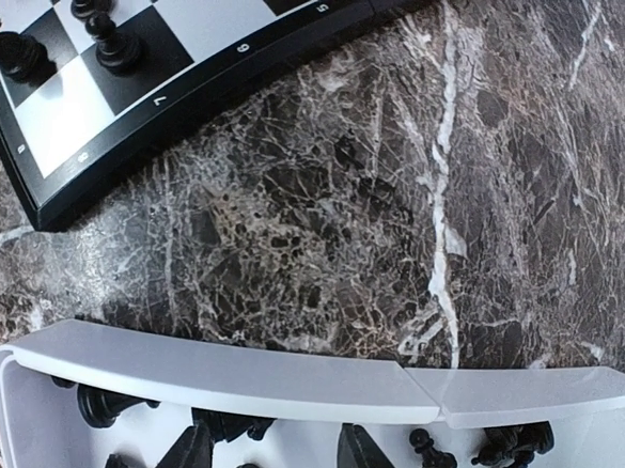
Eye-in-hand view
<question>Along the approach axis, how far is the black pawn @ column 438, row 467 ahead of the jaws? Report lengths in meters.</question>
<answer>0.009 m</answer>
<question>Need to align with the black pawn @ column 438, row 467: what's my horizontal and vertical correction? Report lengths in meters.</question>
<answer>right 0.065 m, then down 0.038 m</answer>
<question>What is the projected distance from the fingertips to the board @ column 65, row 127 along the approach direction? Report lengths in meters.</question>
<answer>0.052 m</answer>
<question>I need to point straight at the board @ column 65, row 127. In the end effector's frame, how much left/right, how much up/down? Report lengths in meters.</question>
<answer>left 0.071 m, then up 0.081 m</answer>
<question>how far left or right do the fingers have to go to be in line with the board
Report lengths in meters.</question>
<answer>left 0.071 m</answer>
